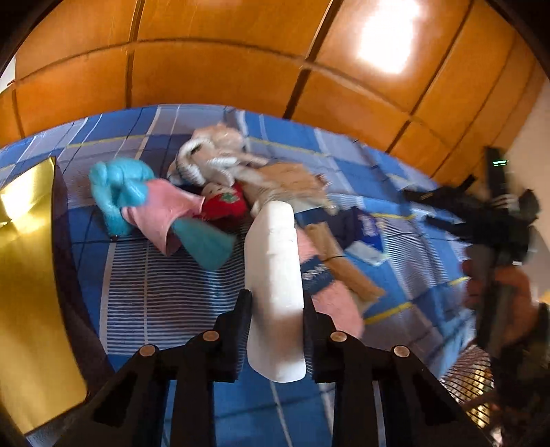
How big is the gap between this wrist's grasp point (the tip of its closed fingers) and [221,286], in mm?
59

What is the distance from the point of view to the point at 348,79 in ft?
1.230

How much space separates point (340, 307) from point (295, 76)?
1.516 ft

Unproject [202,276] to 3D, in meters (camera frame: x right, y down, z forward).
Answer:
(-0.060, 0.030, 0.171)

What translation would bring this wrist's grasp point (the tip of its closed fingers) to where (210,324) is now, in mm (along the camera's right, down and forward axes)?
(-48, 30, 19)

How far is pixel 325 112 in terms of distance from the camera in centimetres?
45.2

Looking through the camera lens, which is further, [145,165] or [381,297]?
[381,297]

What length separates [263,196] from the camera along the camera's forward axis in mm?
208

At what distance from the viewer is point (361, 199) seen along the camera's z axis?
1.049 feet

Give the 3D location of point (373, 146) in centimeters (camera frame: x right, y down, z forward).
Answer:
(31.3, -29.5, 56.4)

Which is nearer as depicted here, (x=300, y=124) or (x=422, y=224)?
(x=422, y=224)

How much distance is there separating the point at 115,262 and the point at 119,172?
7.9 centimetres

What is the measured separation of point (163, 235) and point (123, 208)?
0.047 metres

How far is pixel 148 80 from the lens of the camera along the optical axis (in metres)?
0.281

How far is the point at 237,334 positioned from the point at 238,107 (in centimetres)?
46.8

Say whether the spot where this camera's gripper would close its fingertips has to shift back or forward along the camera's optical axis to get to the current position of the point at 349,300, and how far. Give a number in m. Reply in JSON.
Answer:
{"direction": "forward", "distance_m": 0.024}

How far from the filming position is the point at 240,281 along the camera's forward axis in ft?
0.586

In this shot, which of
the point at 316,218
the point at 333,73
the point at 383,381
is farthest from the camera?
the point at 333,73

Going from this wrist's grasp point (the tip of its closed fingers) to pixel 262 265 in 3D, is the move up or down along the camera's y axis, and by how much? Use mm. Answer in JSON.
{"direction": "up", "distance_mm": 21}

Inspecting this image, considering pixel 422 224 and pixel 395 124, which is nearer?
pixel 422 224

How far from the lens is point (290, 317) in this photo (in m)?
0.101

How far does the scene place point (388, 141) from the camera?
0.550m

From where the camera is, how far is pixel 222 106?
357 millimetres

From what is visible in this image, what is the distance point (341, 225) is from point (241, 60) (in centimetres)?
37.8

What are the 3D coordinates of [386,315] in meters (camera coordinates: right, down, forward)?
(0.127, 0.084, 0.203)

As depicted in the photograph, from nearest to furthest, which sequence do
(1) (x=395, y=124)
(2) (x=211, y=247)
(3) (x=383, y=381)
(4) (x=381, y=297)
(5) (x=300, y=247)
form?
(3) (x=383, y=381)
(2) (x=211, y=247)
(5) (x=300, y=247)
(4) (x=381, y=297)
(1) (x=395, y=124)

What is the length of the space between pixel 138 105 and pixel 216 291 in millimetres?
440
